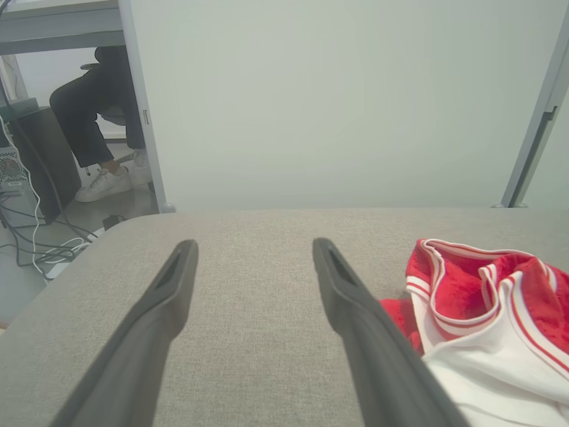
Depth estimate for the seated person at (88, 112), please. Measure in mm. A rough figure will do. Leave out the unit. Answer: 1388
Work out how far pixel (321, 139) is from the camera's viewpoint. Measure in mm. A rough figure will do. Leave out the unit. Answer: 787
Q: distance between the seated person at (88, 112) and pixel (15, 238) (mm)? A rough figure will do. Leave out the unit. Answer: 693
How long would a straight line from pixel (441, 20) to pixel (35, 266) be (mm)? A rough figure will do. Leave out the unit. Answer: 1432
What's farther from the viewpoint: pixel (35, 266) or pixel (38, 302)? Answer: pixel (35, 266)
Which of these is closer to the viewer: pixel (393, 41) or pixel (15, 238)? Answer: pixel (393, 41)
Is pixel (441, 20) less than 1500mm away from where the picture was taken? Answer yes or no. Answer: yes
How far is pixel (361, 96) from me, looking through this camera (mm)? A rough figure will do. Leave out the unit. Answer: 739
